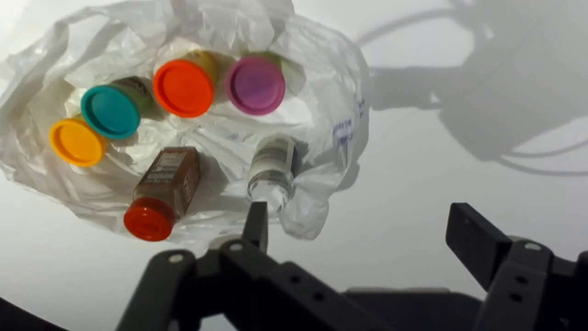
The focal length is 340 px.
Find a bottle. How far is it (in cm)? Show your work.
Location: (170, 180)
Endpoints: (140, 180), (189, 203)
Size in pixels = √((189 - 140)² + (203 - 180)²) = 54 px
Real size ≈ 5.3 cm
Depth = focal length · real size / size in pixels = 340 · 5.3 / 54 = 33.4 cm
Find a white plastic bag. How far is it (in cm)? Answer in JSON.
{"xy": [111, 42], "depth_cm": 29.7}
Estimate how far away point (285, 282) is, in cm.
9.0
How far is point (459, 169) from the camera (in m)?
0.385
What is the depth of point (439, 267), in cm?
47.9
